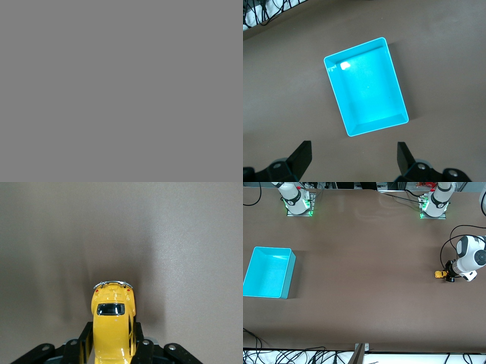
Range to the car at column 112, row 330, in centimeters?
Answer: ~13.5 cm
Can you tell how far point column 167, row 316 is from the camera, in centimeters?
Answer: ~15.3 cm
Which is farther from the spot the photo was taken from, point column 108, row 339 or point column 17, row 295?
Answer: point column 17, row 295
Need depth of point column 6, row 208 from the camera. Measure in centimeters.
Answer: ~15.4 cm
